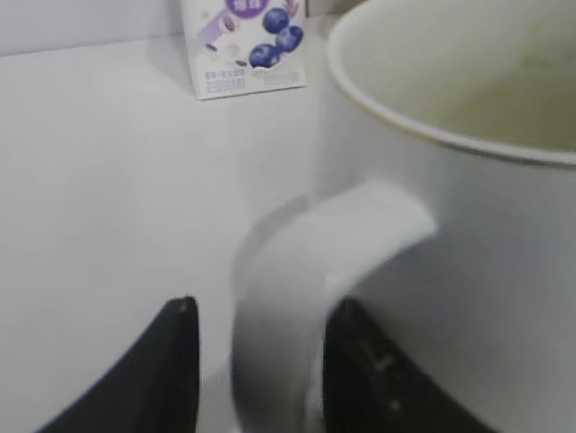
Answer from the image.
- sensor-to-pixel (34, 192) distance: 23.0 cm.
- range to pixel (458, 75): 15.5 cm.
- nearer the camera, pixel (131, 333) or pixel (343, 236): Pixel (343, 236).
